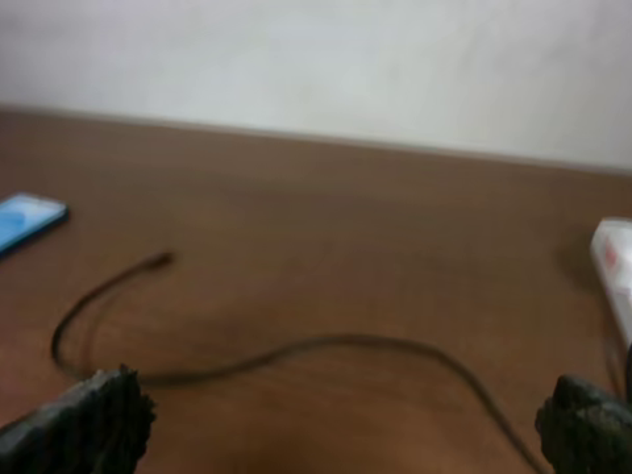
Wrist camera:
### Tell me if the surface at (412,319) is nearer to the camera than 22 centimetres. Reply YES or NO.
NO

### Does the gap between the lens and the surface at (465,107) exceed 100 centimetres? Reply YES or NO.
NO

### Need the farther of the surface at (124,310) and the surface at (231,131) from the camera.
the surface at (231,131)

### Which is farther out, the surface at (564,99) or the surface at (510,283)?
the surface at (564,99)

